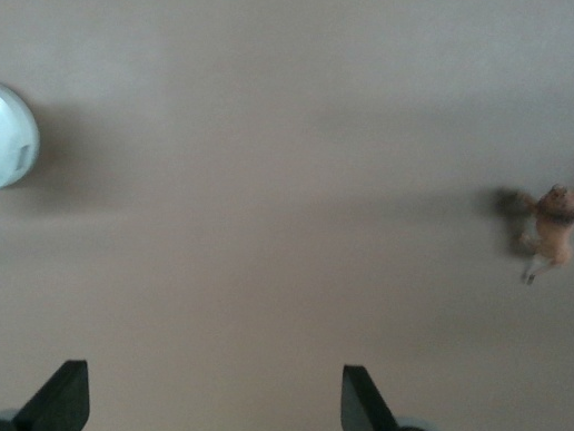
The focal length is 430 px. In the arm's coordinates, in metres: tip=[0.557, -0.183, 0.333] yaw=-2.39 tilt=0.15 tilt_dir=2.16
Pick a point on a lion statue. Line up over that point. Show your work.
Lion statue: pixel (551, 227)
Going straight down, the gripper lands at: (240, 210)
Offset right in the image ≈ 0.320 m
Offset up in the image ≈ -0.013 m
Image right, in the arm's axes = (cos(yaw), sin(yaw)) = (cos(-2.39), sin(-2.39)) = (-0.731, -0.683)
Image up, in the arm's axes = (-sin(yaw), cos(yaw)) = (0.683, -0.731)
Move = offset right × image right + offset up × image up = 0.320 × (-0.731, -0.683) + (-0.013) × (0.683, -0.731) = (-0.243, -0.209) m
Goal = tip + move = (0.557, -0.183) + (-0.243, -0.209) = (0.314, -0.392) m
Length of the move = √((-0.243)² + (-0.209)²) = 0.321 m
Already lined up (within 0.02 m)? 0.321 ≥ 0.02, so no
